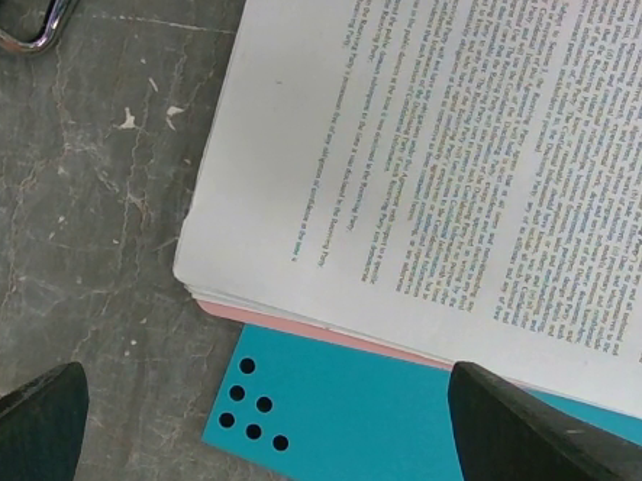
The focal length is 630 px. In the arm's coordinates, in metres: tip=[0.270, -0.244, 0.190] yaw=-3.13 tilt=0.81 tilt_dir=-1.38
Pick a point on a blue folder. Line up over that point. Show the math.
Blue folder: pixel (331, 412)
Spot straight below the gripper: (327, 306)
Gap right in the image ≈ 0.001 m
Gap up in the image ≈ -0.054 m
Image right, in the arm's axes = (cos(yaw), sin(yaw)) = (cos(-3.13), sin(-3.13)) = (-1.000, -0.012)
Image up, in the arm's axes = (-sin(yaw), cos(yaw)) = (0.012, -1.000)
Move = gap right × image right + gap up × image up = 0.001 × (-1.000, -0.012) + (-0.054) × (0.012, -1.000) = (-0.002, 0.054) m
Goal = tip + move = (0.270, -0.244) + (-0.002, 0.054) = (0.268, -0.190) m
Distance to move = √((-0.002)² + 0.054²) = 0.054 m
Already lined up (within 0.02 m)? 0.054 ≥ 0.02, so no
